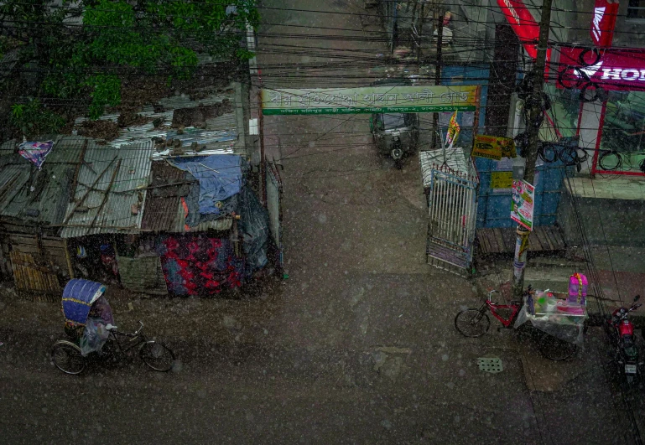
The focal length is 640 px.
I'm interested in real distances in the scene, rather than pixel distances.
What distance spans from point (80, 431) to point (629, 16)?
1380 cm

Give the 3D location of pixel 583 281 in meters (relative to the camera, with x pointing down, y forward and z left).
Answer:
(1.10, 12.00, -4.90)

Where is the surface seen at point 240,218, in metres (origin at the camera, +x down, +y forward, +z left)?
(-0.09, 13.76, 1.77)

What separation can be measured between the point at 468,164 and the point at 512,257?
245cm

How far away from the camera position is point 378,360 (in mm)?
12570

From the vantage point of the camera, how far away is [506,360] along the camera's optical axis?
12414mm

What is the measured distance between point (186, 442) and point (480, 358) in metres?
5.73

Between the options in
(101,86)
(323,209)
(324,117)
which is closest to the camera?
(101,86)

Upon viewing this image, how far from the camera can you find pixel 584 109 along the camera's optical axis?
15.0m

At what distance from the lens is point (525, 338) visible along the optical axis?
12828 mm

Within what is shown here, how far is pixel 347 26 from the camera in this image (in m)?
26.8

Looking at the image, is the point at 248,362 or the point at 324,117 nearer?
the point at 248,362

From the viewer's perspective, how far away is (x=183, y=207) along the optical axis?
13.7 metres

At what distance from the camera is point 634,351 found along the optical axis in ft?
36.7

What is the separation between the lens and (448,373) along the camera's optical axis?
40.0 feet

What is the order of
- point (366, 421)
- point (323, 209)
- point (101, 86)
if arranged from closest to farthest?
point (366, 421)
point (101, 86)
point (323, 209)

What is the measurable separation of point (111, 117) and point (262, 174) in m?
4.06

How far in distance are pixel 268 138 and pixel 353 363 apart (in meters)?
9.98

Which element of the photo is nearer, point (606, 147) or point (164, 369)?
point (164, 369)

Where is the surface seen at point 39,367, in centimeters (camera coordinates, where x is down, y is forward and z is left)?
(285, 1254, 554)

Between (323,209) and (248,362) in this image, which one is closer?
(248,362)

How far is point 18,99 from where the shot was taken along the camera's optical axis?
50.6 ft

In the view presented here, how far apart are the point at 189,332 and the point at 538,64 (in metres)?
8.60
